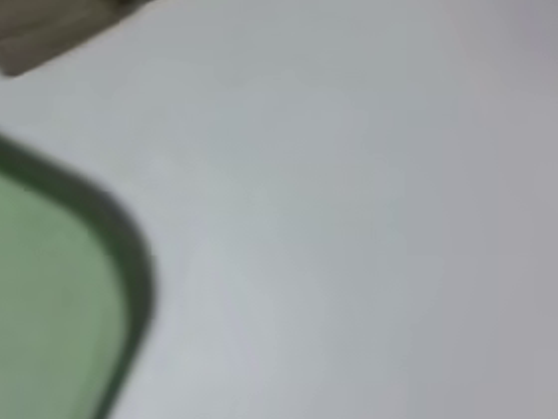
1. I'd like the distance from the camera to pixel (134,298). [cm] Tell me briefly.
The z-distance from the camera to pixel (134,298) is 34.9 centimeters.
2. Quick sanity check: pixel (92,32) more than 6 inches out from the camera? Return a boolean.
True
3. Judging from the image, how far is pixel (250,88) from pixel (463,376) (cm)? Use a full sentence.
The real-world distance between pixel (250,88) and pixel (463,376) is approximately 9.7 centimeters.
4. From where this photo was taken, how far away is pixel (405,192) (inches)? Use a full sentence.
From the viewpoint of this photo, pixel (405,192) is 13.0 inches away.
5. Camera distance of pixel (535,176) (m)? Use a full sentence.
From the viewpoint of this photo, pixel (535,176) is 0.323 meters away.
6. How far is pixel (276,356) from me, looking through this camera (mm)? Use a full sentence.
Relative to the camera, pixel (276,356) sits at a depth of 344 millimeters.
